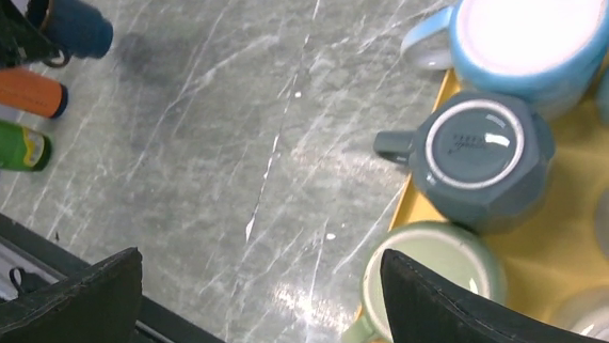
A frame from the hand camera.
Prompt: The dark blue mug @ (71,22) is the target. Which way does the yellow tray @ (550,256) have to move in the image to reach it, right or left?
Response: Left.

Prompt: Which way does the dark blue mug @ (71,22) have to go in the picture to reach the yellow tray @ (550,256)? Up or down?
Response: Down.

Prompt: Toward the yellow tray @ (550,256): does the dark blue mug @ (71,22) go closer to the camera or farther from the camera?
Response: Closer.

